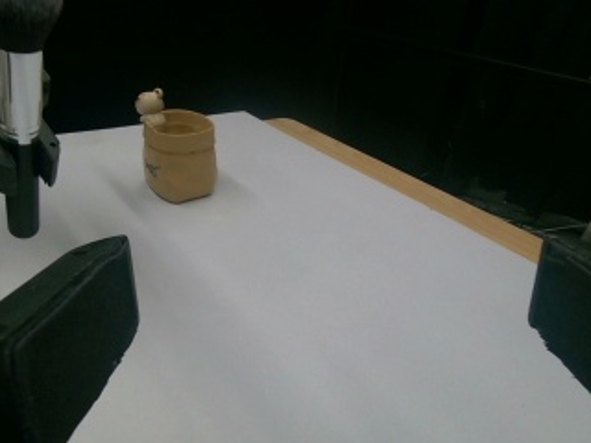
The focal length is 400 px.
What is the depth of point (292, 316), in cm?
30.2
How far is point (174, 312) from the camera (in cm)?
29.2
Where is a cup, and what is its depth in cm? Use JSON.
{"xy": [180, 155], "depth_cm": 39.7}
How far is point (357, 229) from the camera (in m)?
0.417
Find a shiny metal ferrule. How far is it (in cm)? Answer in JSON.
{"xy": [13, 69], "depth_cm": 19.1}
